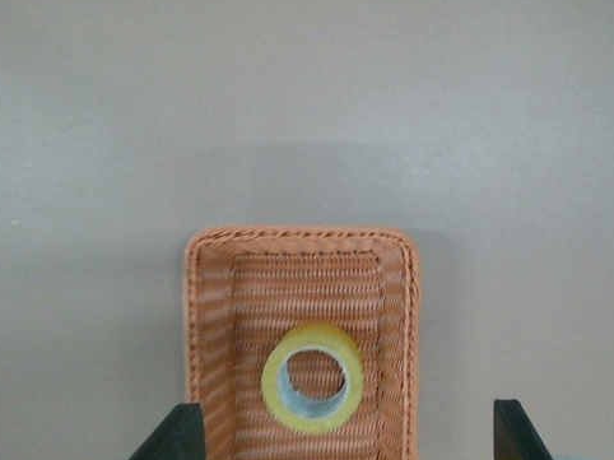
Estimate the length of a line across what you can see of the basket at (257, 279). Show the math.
Physical size ≈ 24.2 cm
Endpoints: (187, 380), (415, 380)
Size in the image = 415 - 187 = 228 px
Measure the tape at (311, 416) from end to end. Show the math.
Physical size ≈ 11.9 cm
Endpoints: (290, 427), (339, 329)
Size in the image = √((339 - 290)² + (427 - 329)²) = 110 px
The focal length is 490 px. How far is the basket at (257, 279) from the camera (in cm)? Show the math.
Depth = focal length × physical size / size in the image = 490 × 24.2 / 228 = 52.0 cm
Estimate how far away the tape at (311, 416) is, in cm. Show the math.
Depth = focal length × physical size / size in the image = 490 × 11.9 / 110 = 53.0 cm
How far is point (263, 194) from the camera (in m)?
0.566
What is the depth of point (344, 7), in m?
0.555
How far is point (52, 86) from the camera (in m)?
0.548
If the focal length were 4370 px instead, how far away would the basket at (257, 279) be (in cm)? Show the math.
Depth = focal length × physical size / size in the image = 4370 × 24.2 / 228 = 463.8 cm
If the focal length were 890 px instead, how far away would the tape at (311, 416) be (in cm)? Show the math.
Depth = focal length × physical size / size in the image = 890 × 11.9 / 110 = 96.3 cm
